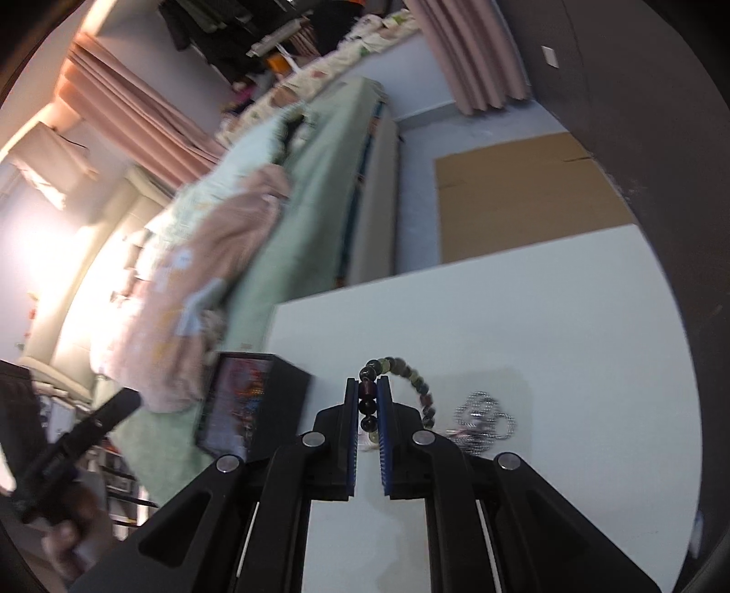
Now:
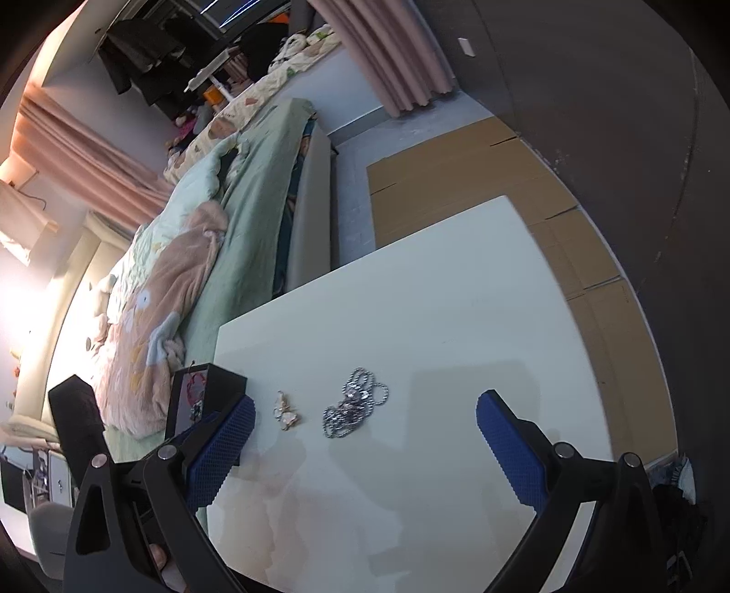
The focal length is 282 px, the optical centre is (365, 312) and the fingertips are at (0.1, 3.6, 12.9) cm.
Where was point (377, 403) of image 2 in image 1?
[499, 437]
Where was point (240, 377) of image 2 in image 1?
[306, 374]
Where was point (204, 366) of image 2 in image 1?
[262, 356]
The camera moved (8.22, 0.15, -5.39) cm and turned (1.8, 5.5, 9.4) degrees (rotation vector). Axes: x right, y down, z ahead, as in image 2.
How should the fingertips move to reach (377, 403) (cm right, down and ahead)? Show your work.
In image 1: (499, 437)
Lens distortion: too large to triangulate
Depth by eye ~ 22.9 cm
Right of the camera ~ 1.0 cm
Down from the camera ~ 7.7 cm
From the fingertips = (right, down, depth) - fingertips = (1.0, 7.7, 22.9) - (0.1, 3.6, 12.9) = (0.9, 4.1, 10.0) cm
Is that point where the fingertips would close? no
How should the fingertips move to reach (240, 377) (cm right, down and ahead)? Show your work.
In image 1: (306, 374)
Lens distortion: too large to triangulate
Depth by eye ~ 32.2 cm
Right of the camera ~ -15.6 cm
Down from the camera ~ 8.1 cm
From the fingertips = (right, down, depth) - fingertips = (-15.6, 8.1, 32.2) - (0.1, 3.6, 12.9) = (-15.7, 4.5, 19.3) cm
Is that point where the fingertips would close? no
